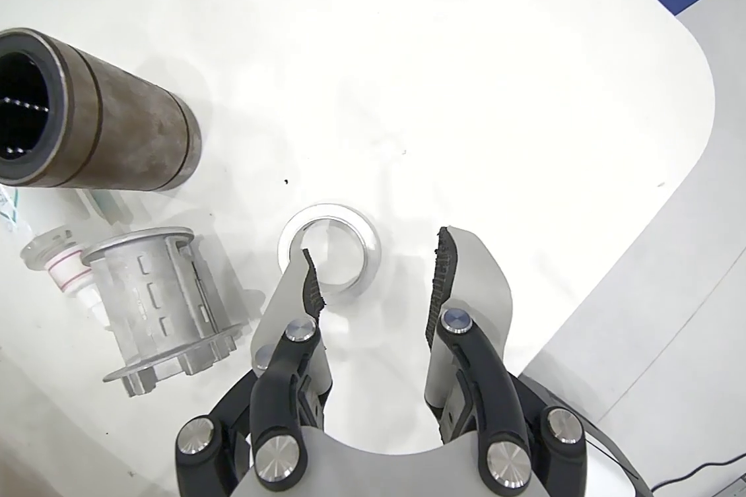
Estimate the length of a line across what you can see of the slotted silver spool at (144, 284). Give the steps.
Actual size ≈ 6.1 cm
Endpoints: (125, 234), (179, 373)
Size in the image = √((179 - 125)² + (373 - 234)²) = 149 px
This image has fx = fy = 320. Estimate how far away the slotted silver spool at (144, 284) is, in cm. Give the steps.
Distance from the camera = focal length × actual size / size in the image = 320 × 6.1 / 149 = 13.1 cm
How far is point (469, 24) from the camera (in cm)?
14.7
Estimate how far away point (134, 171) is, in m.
0.128
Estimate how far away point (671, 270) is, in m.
0.800
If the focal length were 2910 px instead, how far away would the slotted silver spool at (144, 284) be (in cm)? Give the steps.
Distance from the camera = focal length × actual size / size in the image = 2910 × 6.1 / 149 = 119.1 cm
